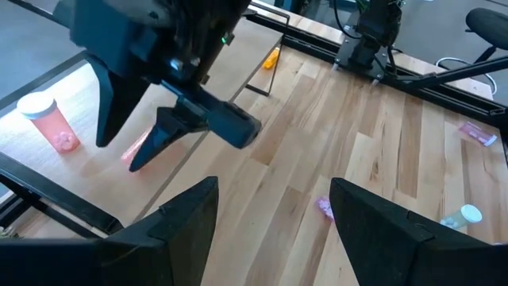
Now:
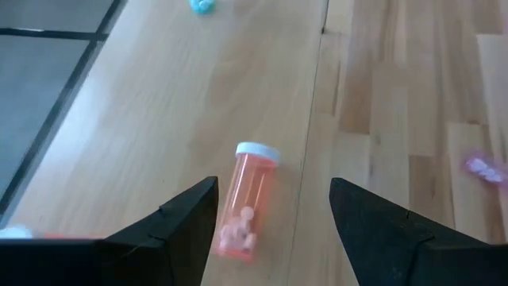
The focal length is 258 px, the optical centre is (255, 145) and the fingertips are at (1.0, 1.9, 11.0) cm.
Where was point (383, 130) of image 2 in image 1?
[279, 166]
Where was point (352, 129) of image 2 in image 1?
[259, 159]
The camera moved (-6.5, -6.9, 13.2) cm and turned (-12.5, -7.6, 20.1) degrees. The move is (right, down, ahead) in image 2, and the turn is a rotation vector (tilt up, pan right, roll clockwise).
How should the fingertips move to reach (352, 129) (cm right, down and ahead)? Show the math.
Same point in image 1: (259, 159)
Lens distortion: small
With the camera's turn undone = (259, 159) rotated by (12.5, 7.6, -20.1) degrees = (288, 95)
Disparity in x = 288 - 352 = -64 px
Pixels from centre = 288 - 255 = 33 px
Depth = (focal length * move right - pixels from centre * move ahead) / disparity = (258 * (-6.5) - 33 * 13.2) / (-64) = (-1677 - 435.6) / (-64) = -2112.6 / (-64) = 33.0 cm
Right of the camera = (x - centre x) * depth / focal length = (352 - 255) * 33.0 / 258 = 12.4 cm
Down from the camera = (y - centre y) * depth / focal length = (129 - 145) * 33.0 / 258 = -2.0 cm
Offset = (right, down, depth) - fingertips = (12.4, -2.0, 33.0) - (1.0, 1.9, 11.0) = (11.4, -3.9, 22.0) cm
Between the fingers? no
